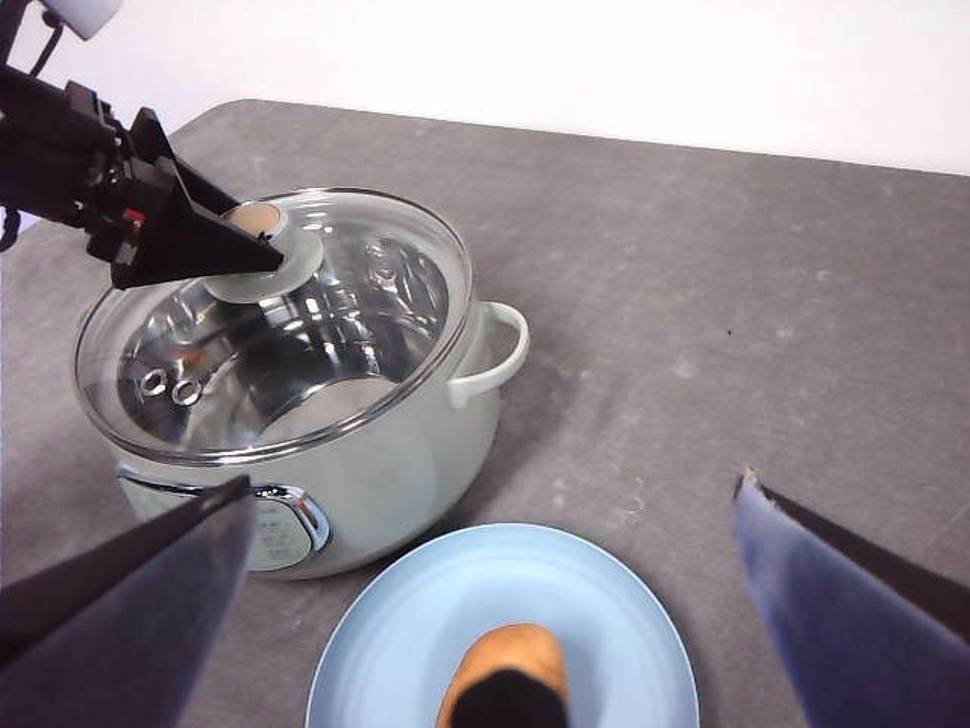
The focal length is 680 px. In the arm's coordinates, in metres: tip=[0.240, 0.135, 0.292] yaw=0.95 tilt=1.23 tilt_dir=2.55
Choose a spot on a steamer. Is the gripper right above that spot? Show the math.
Steamer: pixel (426, 440)
Spot straight below the gripper: below the image
Offset right in the image ≈ -0.052 m
Offset up in the image ≈ 0.178 m
Image right, in the arm's axes = (cos(yaw), sin(yaw)) = (cos(0.95), sin(0.95)) = (0.582, 0.813)
Image up, in the arm's axes = (-sin(yaw), cos(yaw)) = (-0.813, 0.582)
Move = offset right × image right + offset up × image up = -0.052 × (0.582, 0.813) + 0.178 × (-0.813, 0.582) = (-0.175, 0.061) m
New position = tip + move = (0.240, 0.135) + (-0.175, 0.061) = (0.065, 0.196) m
Length of the move = √((-0.175)² + 0.061²) = 0.185 m
Lined up (within 0.02 m)? 0.185 ≥ 0.02, so no
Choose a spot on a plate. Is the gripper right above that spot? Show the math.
Plate: pixel (607, 639)
Spot straight below the gripper: below the image
Offset right in the image ≈ 0.043 m
Offset up in the image ≈ 0.105 m
Image right, in the arm's axes = (cos(yaw), sin(yaw)) = (cos(0.95), sin(0.95)) = (0.582, 0.813)
Image up, in the arm's axes = (-sin(yaw), cos(yaw)) = (-0.813, 0.582)
Move = offset right × image right + offset up × image up = 0.043 × (0.582, 0.813) + 0.105 × (-0.813, 0.582) = (-0.060, 0.096) m
New position = tip + move = (0.240, 0.135) + (-0.060, 0.096) = (0.180, 0.231) m
Length of the move = √((-0.060)² + 0.096²) = 0.113 m
Lined up (within 0.02 m)? 0.113 ≥ 0.02, so no
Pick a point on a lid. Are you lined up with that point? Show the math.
Lid: pixel (350, 325)
Spot straight below the gripper: below the image
Offset right in the image ≈ -0.124 m
Offset up in the image ≈ 0.323 m
Image right, in the arm's axes = (cos(yaw), sin(yaw)) = (cos(0.95), sin(0.95)) = (0.582, 0.813)
Image up, in the arm's axes = (-sin(yaw), cos(yaw)) = (-0.813, 0.582)
Move = offset right × image right + offset up × image up = -0.124 × (0.582, 0.813) + 0.323 × (-0.813, 0.582) = (-0.335, 0.087) m
New position = tip + move = (0.240, 0.135) + (-0.335, 0.087) = (-0.095, 0.222) m
Length of the move = √((-0.335)² + 0.087²) = 0.346 m
Lined up (within 0.02 m)? 0.346 ≥ 0.02, so no
